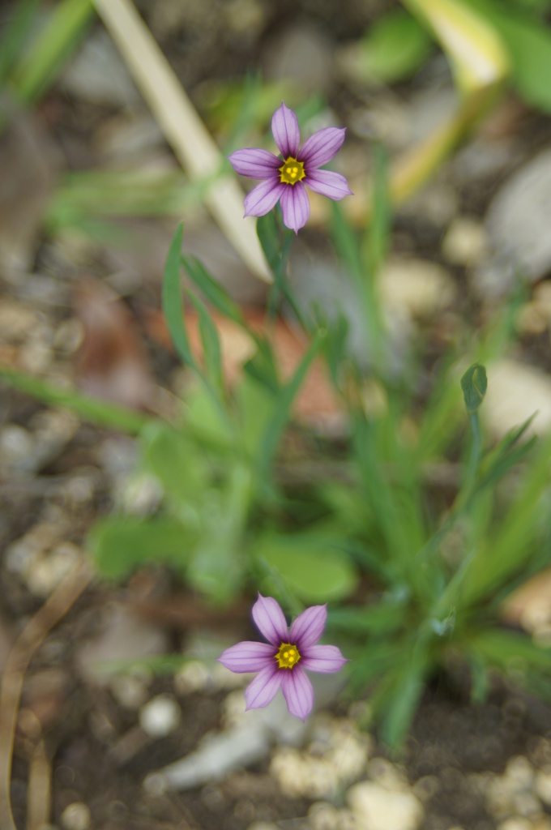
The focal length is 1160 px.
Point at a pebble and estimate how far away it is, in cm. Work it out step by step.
Pixel: (100, 74)
Edges: (79, 49), (134, 108)
Span in the image = sqrt((134 - 79)**2 + (108 - 49)**2) = 81 px
Physical span ~ 1.4 cm
Distance from the camera = focal length * physical span / span in the image = 1160 * 1.4 / 81 = 20.0 cm
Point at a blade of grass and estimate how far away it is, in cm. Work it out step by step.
Pixel: (284, 408)
Edges: (260, 480), (319, 332)
Span in the image = sqrt((319 - 260)**2 + (480 - 332)**2) = 159 px
Physical span ~ 1.9 cm
Distance from the camera = focal length * physical span / span in the image = 1160 * 1.9 / 159 = 13.9 cm
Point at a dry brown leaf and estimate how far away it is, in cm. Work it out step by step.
Pixel: (111, 348)
Edges: (88, 278), (130, 406)
Span in the image = sqrt((130 - 88)**2 + (406 - 278)**2) = 135 px
Physical span ~ 2.1 cm
Distance from the camera = focal length * physical span / span in the image = 1160 * 2.1 / 135 = 18.0 cm
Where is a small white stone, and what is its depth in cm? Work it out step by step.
Pixel: (416, 287)
Edges: (380, 282), (455, 294)
Span in the image = sqrt((455 - 380)**2 + (294 - 282)**2) = 76 px
Physical span ~ 1.2 cm
Distance from the camera = focal length * physical span / span in the image = 1160 * 1.2 / 76 = 18.3 cm
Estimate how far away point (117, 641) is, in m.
0.16
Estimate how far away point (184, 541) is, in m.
0.16
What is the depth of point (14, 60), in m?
0.20
